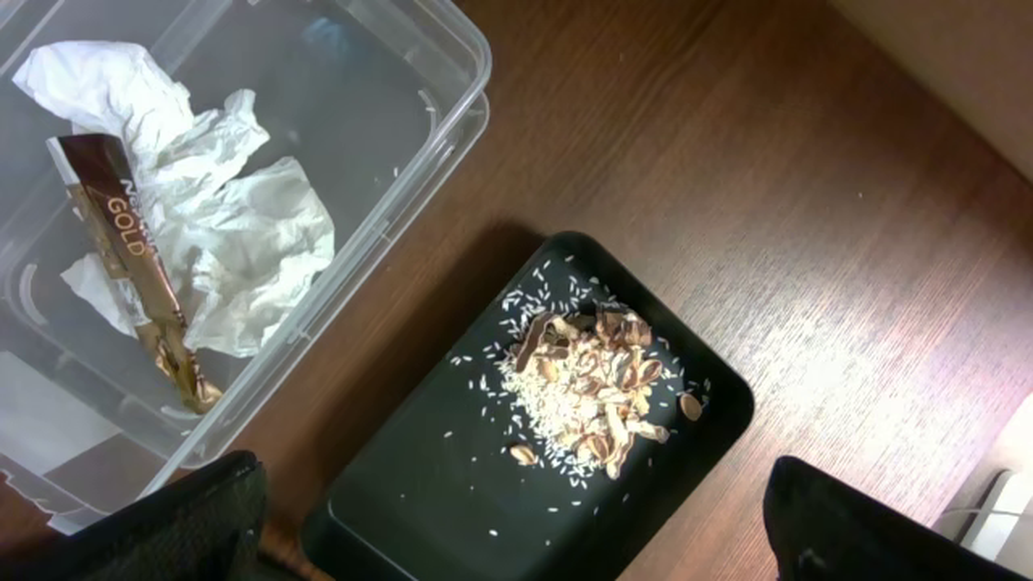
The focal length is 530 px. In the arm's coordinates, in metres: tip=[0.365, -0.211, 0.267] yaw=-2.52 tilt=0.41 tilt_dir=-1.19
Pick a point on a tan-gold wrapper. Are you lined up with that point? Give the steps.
Tan-gold wrapper: pixel (91, 160)
Going straight down, the gripper lands at: (473, 328)
Offset right in the image ~ -0.207 m
Offset up in the image ~ 0.096 m
Image right, in the arm's axes = (cos(yaw), sin(yaw)) = (cos(-2.52), sin(-2.52)) = (-0.813, -0.582)
Image up, in the arm's axes = (-sin(yaw), cos(yaw)) = (0.582, -0.813)
Move = offset right * image right + offset up * image up = -0.207 * (-0.813, -0.582) + 0.096 * (0.582, -0.813) = (0.224, 0.042) m
Goal = tip + move = (0.365, -0.211) + (0.224, 0.042) = (0.589, -0.169) m
Distance to move = sqrt(0.224**2 + 0.042**2) = 0.228 m
Lined up (within 0.02 m)? 0.228 >= 0.02, so no
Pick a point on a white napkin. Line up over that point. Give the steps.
White napkin: pixel (242, 231)
Going straight down, the gripper lands at: (473, 328)
Offset right in the image ~ -0.145 m
Offset up in the image ~ 0.062 m
Image right, in the arm's axes = (cos(yaw), sin(yaw)) = (cos(-2.52), sin(-2.52)) = (-0.813, -0.582)
Image up, in the arm's axes = (-sin(yaw), cos(yaw)) = (0.582, -0.813)
Move = offset right * image right + offset up * image up = -0.145 * (-0.813, -0.582) + 0.062 * (0.582, -0.813) = (0.154, 0.034) m
Goal = tip + move = (0.365, -0.211) + (0.154, 0.034) = (0.519, -0.177) m
Distance to move = sqrt(0.154**2 + 0.034**2) = 0.158 m
Lined up before moving (within 0.02 m)? 0.158 >= 0.02, so no
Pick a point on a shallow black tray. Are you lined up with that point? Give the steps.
Shallow black tray: pixel (407, 515)
Going straight down, the gripper lands at: (473, 328)
Offset right in the image ~ -0.047 m
Offset up in the image ~ -0.134 m
Image right, in the arm's axes = (cos(yaw), sin(yaw)) = (cos(-2.52), sin(-2.52)) = (-0.813, -0.582)
Image up, in the arm's axes = (-sin(yaw), cos(yaw)) = (0.582, -0.813)
Move = offset right * image right + offset up * image up = -0.047 * (-0.813, -0.582) + (-0.134) * (0.582, -0.813) = (-0.040, 0.136) m
Goal = tip + move = (0.365, -0.211) + (-0.040, 0.136) = (0.325, -0.075) m
Distance to move = sqrt((-0.040)**2 + 0.136**2) = 0.142 m
Lined up (within 0.02 m)? 0.142 >= 0.02, so no
